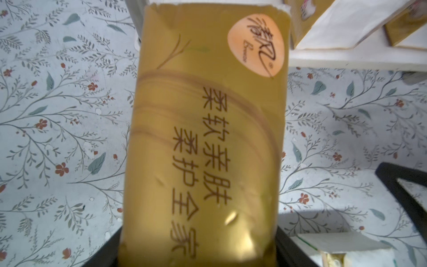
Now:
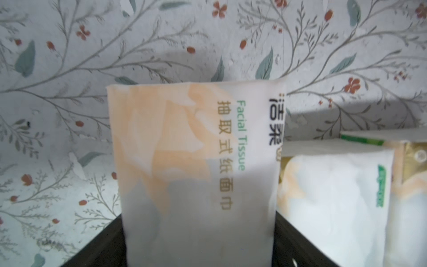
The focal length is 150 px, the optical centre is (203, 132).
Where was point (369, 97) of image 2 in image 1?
[316, 207]
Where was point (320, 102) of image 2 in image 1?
[284, 208]
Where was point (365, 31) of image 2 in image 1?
[306, 165]
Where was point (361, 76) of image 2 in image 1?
[308, 193]
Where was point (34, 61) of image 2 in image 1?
[100, 165]
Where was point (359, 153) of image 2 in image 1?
hidden
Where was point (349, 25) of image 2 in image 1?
[296, 161]
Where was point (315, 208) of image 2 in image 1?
out of view
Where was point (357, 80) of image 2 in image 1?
[306, 195]
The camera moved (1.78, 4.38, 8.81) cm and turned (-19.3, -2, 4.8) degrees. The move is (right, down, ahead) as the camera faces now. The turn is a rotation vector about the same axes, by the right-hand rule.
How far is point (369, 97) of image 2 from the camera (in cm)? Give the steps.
Same point in image 1: (316, 207)
Lens distortion: small
Corrected for the turn = (316, 207) rotated by (19.3, 2, -4.8) degrees = (317, 143)
Shift in x = 317 - 369 = -52 px
Pixels from centre = 317 - 203 = 114 px
Depth = (focal length · move right - pixels from centre · move ahead) / shift = (150 · 1.78 - 114 · 8.81) / (-52) = (267 - 1004.34) / (-52) = -737.34 / (-52) = 14.2 cm
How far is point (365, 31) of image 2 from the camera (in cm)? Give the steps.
Same point in image 1: (306, 165)
Lens distortion: small, but non-square pixels can throw off triangulation
Estimated depth ≈ 13.8 cm
